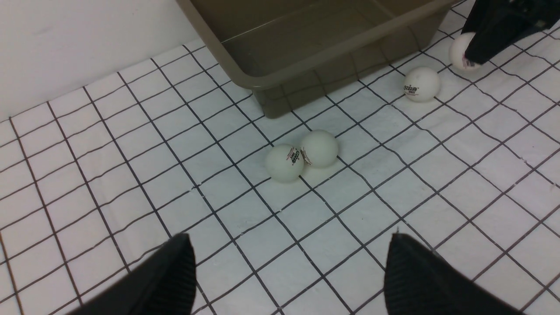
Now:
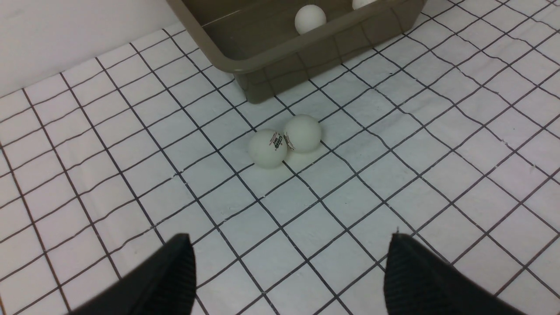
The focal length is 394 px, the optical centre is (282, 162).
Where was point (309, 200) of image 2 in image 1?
[325, 215]
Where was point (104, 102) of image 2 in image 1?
[125, 115]
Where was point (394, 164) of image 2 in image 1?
[412, 180]
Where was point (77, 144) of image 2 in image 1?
[98, 156]
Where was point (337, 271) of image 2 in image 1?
[354, 288]
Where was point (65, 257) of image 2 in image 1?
[85, 267]
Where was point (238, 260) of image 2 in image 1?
[254, 274]
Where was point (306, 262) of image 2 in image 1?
[322, 278]
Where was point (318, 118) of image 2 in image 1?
[335, 134]
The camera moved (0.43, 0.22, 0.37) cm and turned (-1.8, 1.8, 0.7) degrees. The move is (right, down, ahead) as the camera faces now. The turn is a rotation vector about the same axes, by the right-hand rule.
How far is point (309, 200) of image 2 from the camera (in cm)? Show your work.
In image 1: (325, 215)
Lens distortion: small
Without the rotation = (325, 215) rotated by (1.8, -1.8, -0.7) degrees = (313, 202)
Parallax in x = 313 - 309 = 4 px, too small to triangulate
Depth ≈ 39.0 cm
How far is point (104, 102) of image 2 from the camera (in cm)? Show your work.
In image 1: (125, 115)
Lens distortion: small
Without the rotation = (125, 115) rotated by (1.8, -1.8, -0.7) degrees = (109, 104)
Parallax in x = 109 - 104 = 5 px, too small to triangulate
Depth ≈ 48.1 cm
